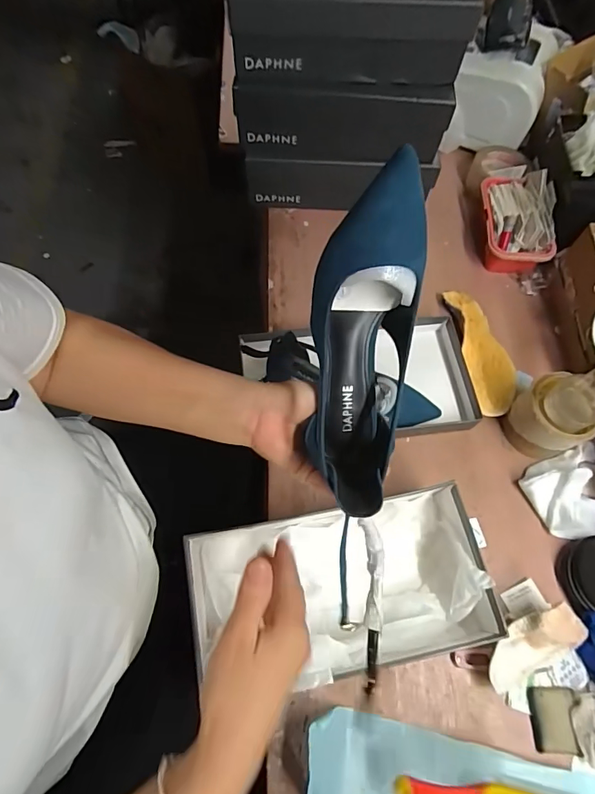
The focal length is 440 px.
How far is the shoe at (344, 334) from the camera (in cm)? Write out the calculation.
Edges: (409, 146), (344, 512)
Real size across the view ≈ 26.2 cm
Size in pixels = sqrt((409 - 344)^2 + (512 - 146)^2) = 372 px
Depth = focal length * real size / size in pixels = 440 * 26.2 / 372 = 31.0 cm
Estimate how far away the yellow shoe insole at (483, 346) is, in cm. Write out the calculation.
Edges: (456, 291), (500, 417)
Real size across the view ≈ 19.3 cm
Size in pixels = sqrt((500 - 456)^2 + (417 - 291)^2) = 133 px
Depth = focal length * real size / size in pixels = 440 * 19.3 / 133 = 63.8 cm
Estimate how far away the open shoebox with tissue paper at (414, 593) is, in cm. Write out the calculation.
Edges: (193, 623), (484, 564)
Real size across the view ≈ 31.7 cm
Size in pixels = sqrt((484 - 193)^2 + (623 - 564)^2) = 297 px
Depth = focal length * real size / size in pixels = 440 * 31.7 / 297 = 47.0 cm
